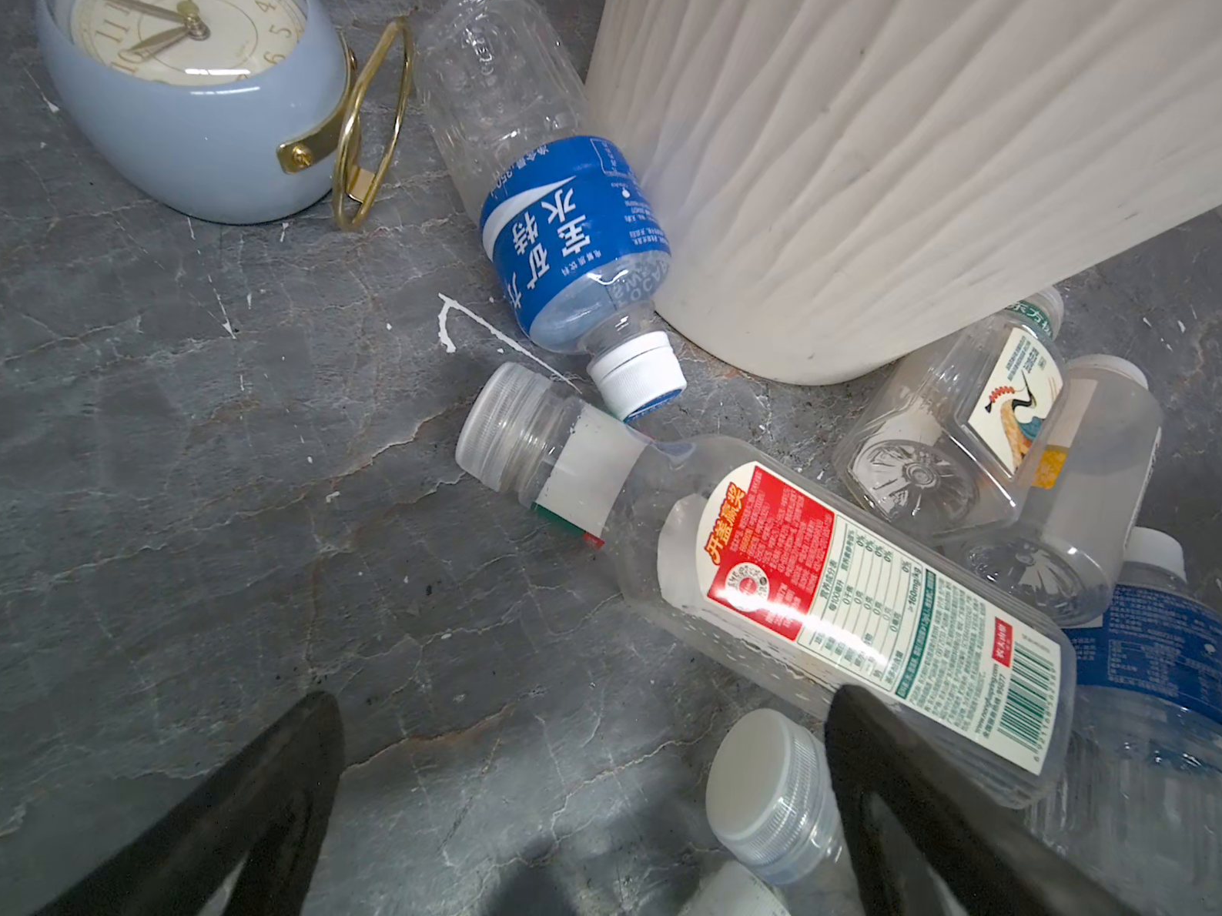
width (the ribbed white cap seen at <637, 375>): 0.03 m
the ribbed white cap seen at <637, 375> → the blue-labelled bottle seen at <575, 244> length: 0.05 m
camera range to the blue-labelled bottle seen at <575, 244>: 0.17 m
